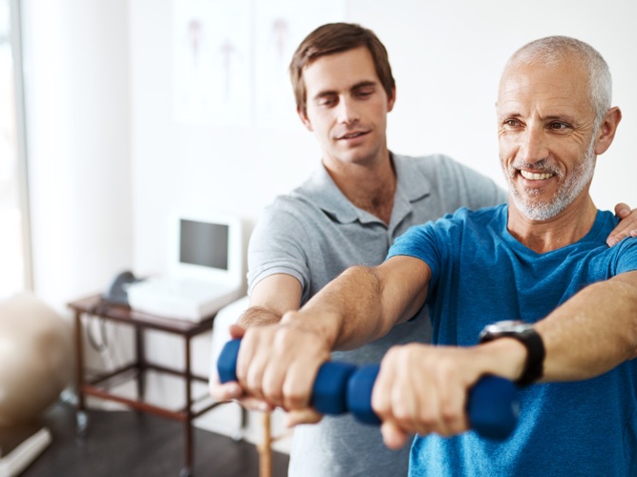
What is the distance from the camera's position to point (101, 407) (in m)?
3.94

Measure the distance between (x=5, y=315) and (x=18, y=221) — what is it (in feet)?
3.22

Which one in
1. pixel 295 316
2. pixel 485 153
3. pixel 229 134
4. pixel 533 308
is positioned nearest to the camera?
pixel 295 316

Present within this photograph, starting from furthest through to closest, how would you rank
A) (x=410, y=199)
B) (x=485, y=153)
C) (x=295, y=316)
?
(x=485, y=153)
(x=410, y=199)
(x=295, y=316)

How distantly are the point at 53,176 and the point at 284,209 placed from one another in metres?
2.66

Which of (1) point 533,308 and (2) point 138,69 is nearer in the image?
(1) point 533,308

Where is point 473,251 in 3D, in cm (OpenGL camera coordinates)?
(28, -2, -127)

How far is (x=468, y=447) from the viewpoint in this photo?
1215 mm

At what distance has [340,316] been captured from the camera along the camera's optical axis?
0.99 m

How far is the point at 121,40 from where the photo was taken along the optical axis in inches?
148

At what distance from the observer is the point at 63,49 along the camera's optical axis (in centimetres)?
364

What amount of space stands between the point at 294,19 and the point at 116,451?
7.20ft

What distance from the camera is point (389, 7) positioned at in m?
3.01

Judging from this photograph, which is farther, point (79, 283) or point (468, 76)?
point (79, 283)

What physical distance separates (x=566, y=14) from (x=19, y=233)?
9.94 feet

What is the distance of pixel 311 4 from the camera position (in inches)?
124

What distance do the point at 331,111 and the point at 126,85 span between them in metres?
2.48

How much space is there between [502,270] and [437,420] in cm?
57

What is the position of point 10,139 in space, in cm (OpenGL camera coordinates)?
(-167, 54, -391)

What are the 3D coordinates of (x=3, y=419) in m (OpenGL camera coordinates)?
(-1.43, -0.82, -3.27)

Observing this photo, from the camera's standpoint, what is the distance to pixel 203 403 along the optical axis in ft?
12.2

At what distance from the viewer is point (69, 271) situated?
3845mm

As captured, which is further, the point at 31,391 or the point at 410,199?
the point at 31,391
